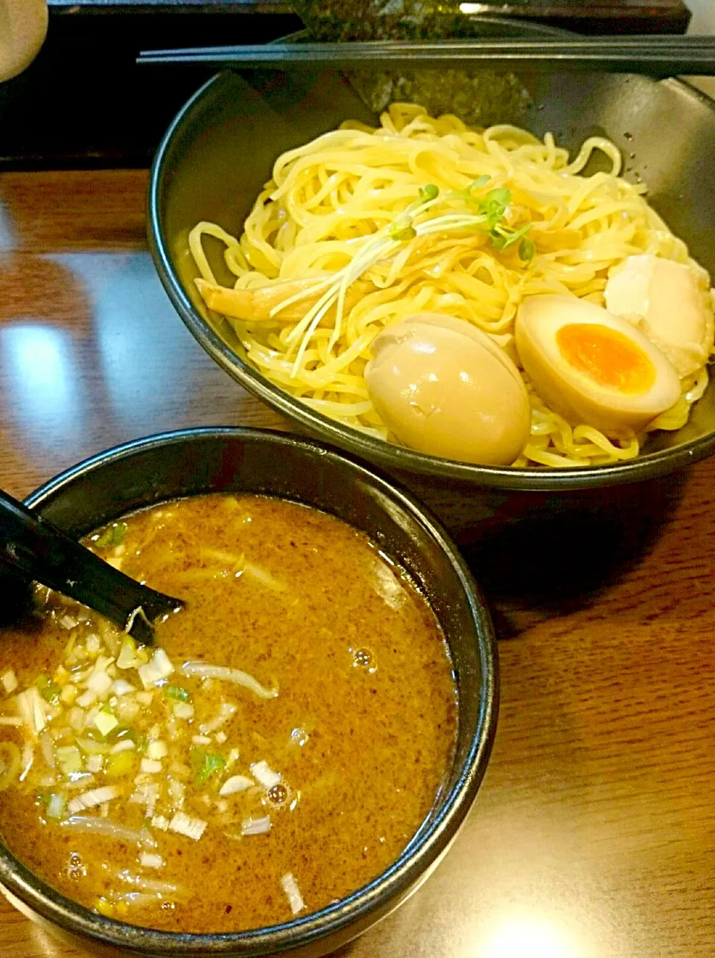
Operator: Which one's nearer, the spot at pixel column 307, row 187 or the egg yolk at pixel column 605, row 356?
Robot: the egg yolk at pixel column 605, row 356
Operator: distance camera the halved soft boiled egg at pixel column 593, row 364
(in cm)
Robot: 38.9 centimetres
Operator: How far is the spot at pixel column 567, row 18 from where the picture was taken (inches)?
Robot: 19.0 inches
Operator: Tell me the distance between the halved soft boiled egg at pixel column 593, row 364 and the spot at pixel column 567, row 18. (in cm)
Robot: 16.7 centimetres
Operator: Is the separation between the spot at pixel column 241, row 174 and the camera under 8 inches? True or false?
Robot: false
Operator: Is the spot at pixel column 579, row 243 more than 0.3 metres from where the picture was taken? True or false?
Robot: true
